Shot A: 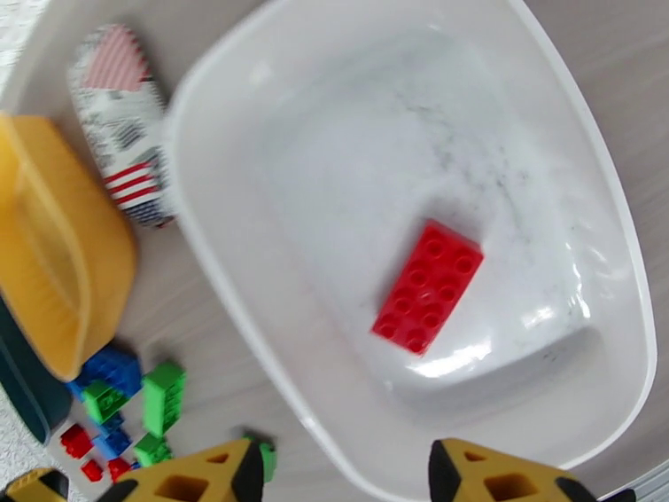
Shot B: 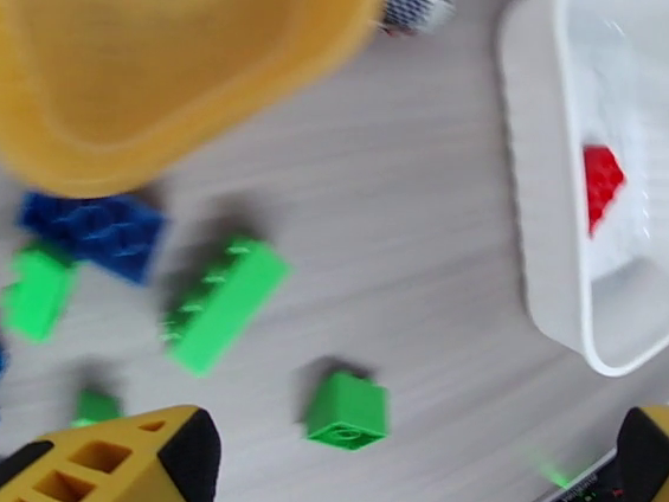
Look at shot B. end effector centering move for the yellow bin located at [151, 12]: Left: 11.3 cm, up: 7.7 cm
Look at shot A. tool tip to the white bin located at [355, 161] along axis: 13.3 cm
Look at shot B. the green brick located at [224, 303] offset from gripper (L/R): Left: 7.3 cm
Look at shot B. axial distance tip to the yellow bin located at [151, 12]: 15.0 cm
